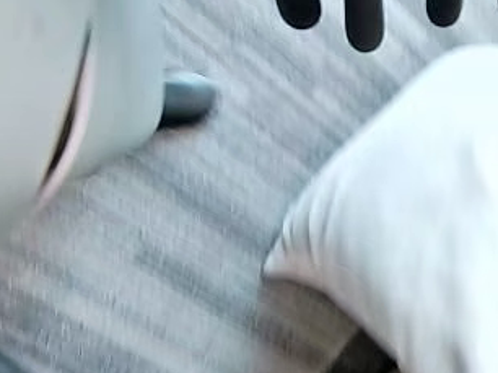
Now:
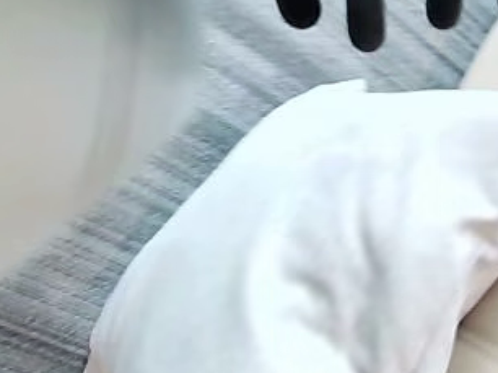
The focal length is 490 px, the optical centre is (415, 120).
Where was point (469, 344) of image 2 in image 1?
out of view
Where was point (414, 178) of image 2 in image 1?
out of view
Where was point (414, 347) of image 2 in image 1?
out of view
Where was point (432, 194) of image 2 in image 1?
out of view
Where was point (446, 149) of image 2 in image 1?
out of view
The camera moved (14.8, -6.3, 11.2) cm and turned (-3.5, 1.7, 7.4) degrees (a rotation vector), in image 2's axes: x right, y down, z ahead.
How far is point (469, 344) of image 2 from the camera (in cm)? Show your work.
Match in image 1: out of view, so can't triangulate
Estimated depth ≈ 36.4 cm
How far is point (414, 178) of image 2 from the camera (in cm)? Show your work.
Match in image 1: out of view, so can't triangulate
Estimated depth ≈ 32.6 cm
